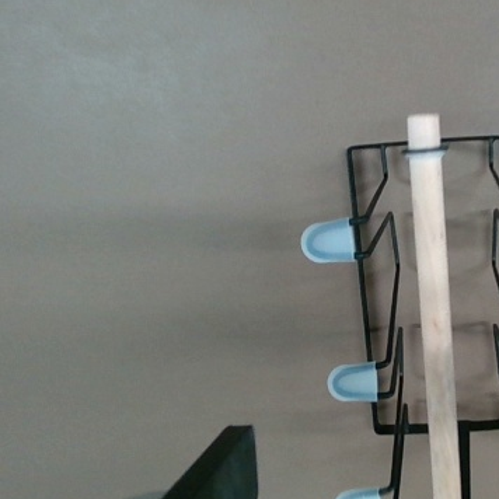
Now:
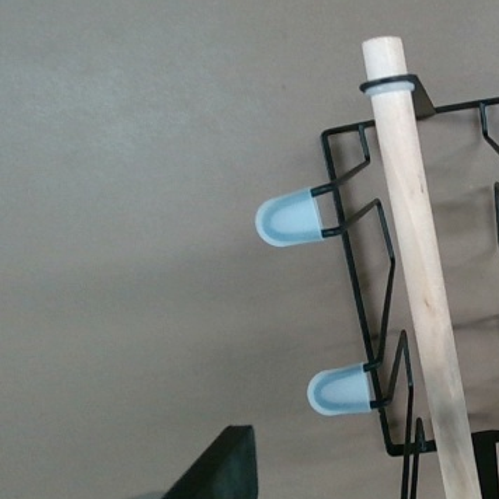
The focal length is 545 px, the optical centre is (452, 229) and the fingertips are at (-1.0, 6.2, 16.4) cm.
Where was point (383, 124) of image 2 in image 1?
[417, 182]
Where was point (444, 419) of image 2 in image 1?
[438, 416]
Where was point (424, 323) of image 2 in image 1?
[431, 339]
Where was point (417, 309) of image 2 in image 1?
[426, 328]
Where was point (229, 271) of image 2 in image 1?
[251, 259]
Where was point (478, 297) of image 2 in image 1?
[468, 304]
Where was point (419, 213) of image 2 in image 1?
[437, 254]
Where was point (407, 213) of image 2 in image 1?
[427, 254]
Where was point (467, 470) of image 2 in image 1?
[451, 456]
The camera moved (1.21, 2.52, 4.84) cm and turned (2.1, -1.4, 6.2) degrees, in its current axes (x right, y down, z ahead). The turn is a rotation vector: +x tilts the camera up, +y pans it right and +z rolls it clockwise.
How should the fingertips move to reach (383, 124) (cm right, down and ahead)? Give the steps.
Same point in image 1: (417, 182)
Lens distortion: small
With the camera's turn undone = (417, 182) rotated by (-2.1, 1.4, -6.2) degrees = (427, 205)
Shift in y = 205 − 124 = 81 px
Pixels from centre = 205 − 229 = -24 px
Depth = (focal length × move down − pixels from centre × move ahead) / shift = (545 × 2.52 − (-24) × 4.84) / 81 = (1373.4 − (-116.16)) / 81 = 1489.56 / 81 = 18.4 cm
Right of the camera = (x − centre x) × depth / focal length = (383 − 452) × 18.4 / 545 = -2.3 cm
Down from the camera = (y − centre y) × depth / focal length = (124 − 229) × 18.4 / 545 = -3.5 cm
From the fingertips = (right, down, depth) − fingertips = (-2.3, -3.5, 18.4) − (-1.0, 6.2, 16.4) = (-1.3, -9.7, 2.0) cm
Between the fingers? no
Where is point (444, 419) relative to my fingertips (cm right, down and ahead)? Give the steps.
Same point in image 1: (438, 416)
Lens distortion: small
With the camera's turn undone = (438, 416) rotated by (-2.1, 1.4, -6.2) degrees = (473, 438)
Shift in x = 473 − 444 = 29 px
Pixels from centre = 473 − 452 = 21 px
Depth = (focal length × move right − pixels from centre × move ahead) / shift = (545 × 1.21 − 21 × 4.84) / 29 = (659.45 − 101.64) / 29 = 557.81 / 29 = 19.2 cm
Right of the camera = (x − centre x) × depth / focal length = (444 − 452) × 19.2 / 545 = -0.3 cm
Down from the camera = (y − centre y) × depth / focal length = (419 − 229) × 19.2 / 545 = 6.7 cm
From the fingertips = (right, down, depth) − fingertips = (-0.3, 6.7, 19.2) − (-1.0, 6.2, 16.4) = (0.7, 0.5, 2.8) cm
Between the fingers? no
